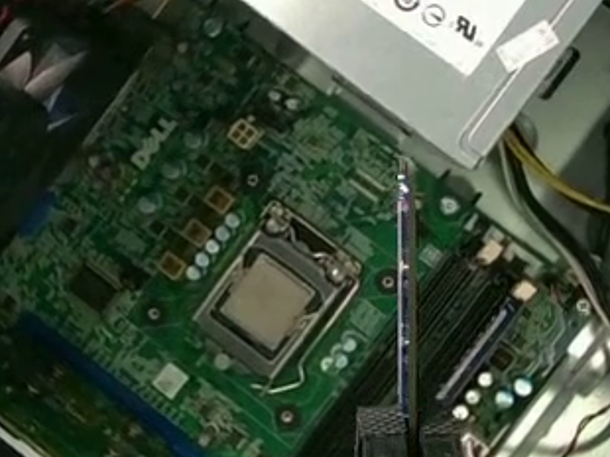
What's the distance from my viewpoint to the CPU socket?
0.34 m.
How wide is the CPU socket from the gripper's point of view?
Probably around 0.05 m.
